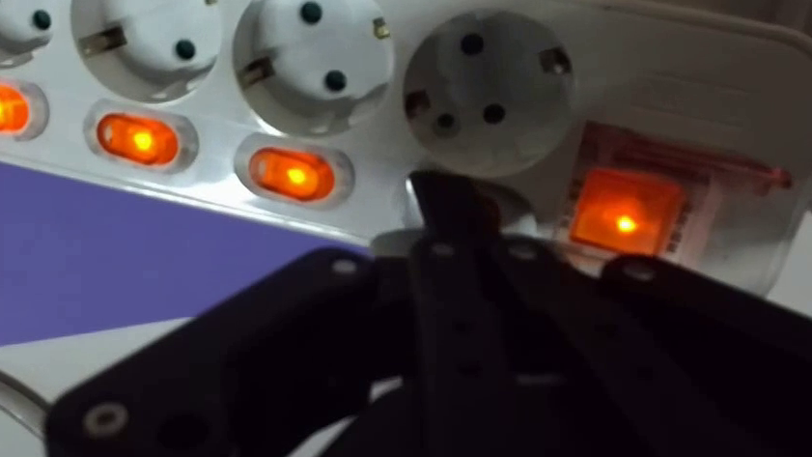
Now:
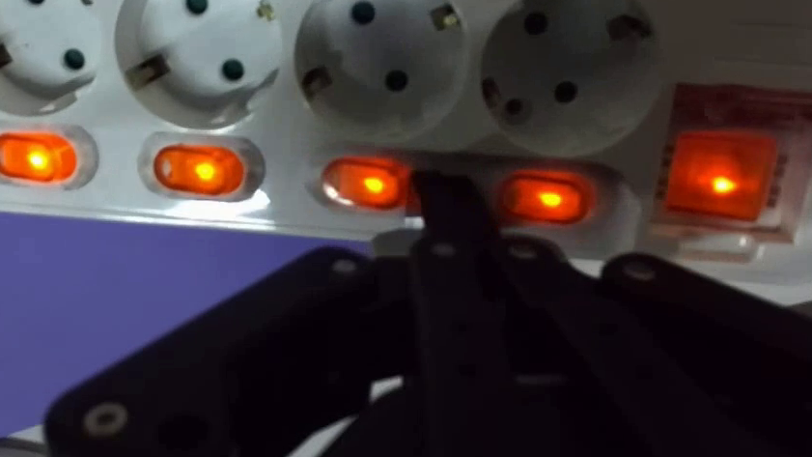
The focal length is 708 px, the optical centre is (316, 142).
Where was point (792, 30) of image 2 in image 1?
[704, 86]
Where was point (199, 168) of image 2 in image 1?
[138, 138]
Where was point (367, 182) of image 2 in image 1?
[290, 173]
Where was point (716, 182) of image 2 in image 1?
[620, 220]
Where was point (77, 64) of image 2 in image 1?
[44, 24]
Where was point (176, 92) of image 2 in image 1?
[130, 63]
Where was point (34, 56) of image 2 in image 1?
[6, 12]
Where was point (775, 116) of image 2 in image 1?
[680, 166]
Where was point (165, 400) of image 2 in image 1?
on the gripper
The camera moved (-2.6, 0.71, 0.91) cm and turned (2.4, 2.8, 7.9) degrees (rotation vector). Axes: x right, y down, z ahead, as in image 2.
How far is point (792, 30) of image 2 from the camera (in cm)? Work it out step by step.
In image 1: (704, 86)
Lens distortion: small
Without the rotation = (704, 86) rotated by (-2.4, -2.8, -7.9) degrees = (650, 68)
Disparity in x = 650 - 792 = -142 px
Pixels from centre = 650 - 316 = 334 px
Depth = (focal length * move right - pixels from centre * move ahead) / disparity = (708 * (-2.6) - 334 * 0.91) / (-142) = (-1840.8 - 303.94) / (-142) = -2144.74 / (-142) = 15.1 cm
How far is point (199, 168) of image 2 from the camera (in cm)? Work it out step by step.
In image 1: (138, 138)
Lens distortion: small
Without the rotation = (138, 138) rotated by (-2.4, -2.8, -7.9) degrees = (104, 195)
Disparity in x = 104 - 199 = -95 px
Pixels from centre = 104 - 316 = -212 px
Depth = (focal length * move right - pixels from centre * move ahead) / disparity = (708 * (-2.6) - (-212) * 0.91) / (-95) = (-1840.8 - (-192.92)) / (-95) = -1647.88 / (-95) = 17.3 cm
